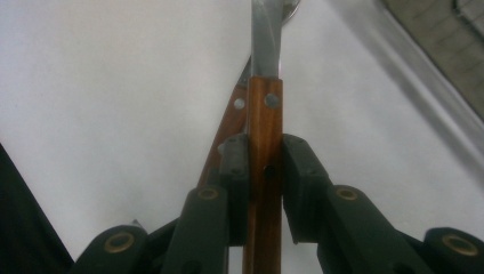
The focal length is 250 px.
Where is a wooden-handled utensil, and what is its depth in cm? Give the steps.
Location: (265, 143)
Endpoints: (247, 136), (282, 137)
Span in the image = √((282 - 247)² + (137 - 136)²) = 35 px
Physical span ≈ 1.1 cm
Depth = focal length · physical span / span in the image = 250 · 1.1 / 35 = 7.9 cm
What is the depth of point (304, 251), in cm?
13.9
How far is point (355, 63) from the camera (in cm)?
14.6
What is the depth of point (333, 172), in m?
0.14
